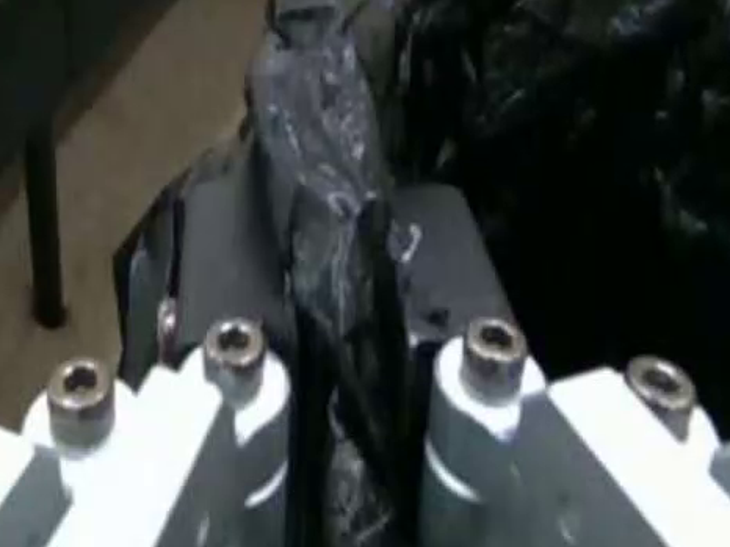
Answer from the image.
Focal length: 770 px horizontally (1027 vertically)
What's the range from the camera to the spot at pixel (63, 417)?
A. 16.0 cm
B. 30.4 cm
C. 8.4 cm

C.

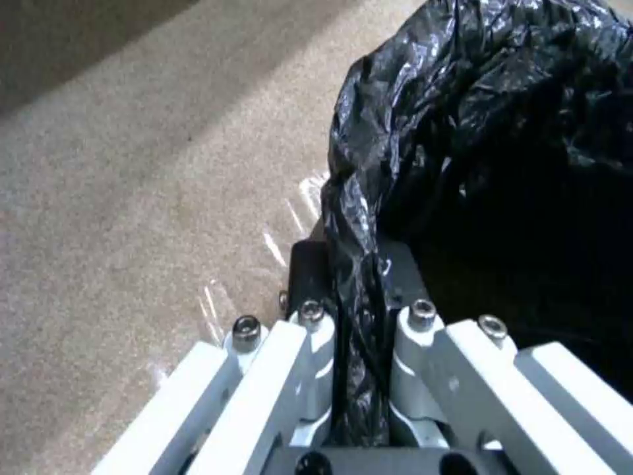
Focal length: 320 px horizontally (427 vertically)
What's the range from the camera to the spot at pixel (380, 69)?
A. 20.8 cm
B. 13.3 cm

B.

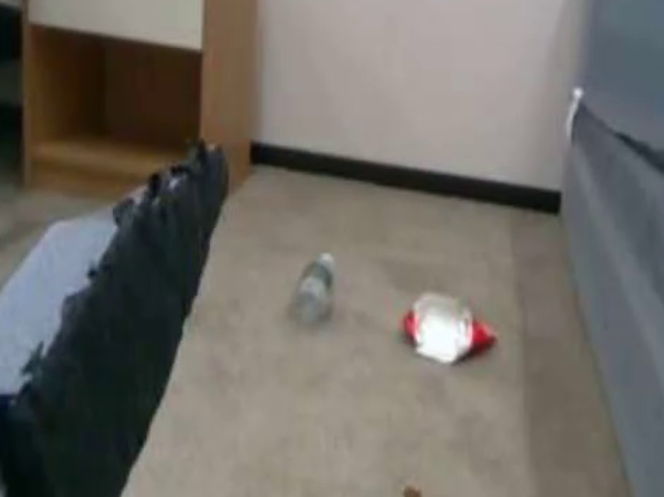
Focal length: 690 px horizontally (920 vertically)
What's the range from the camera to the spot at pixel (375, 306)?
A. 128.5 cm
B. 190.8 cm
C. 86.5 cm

A.

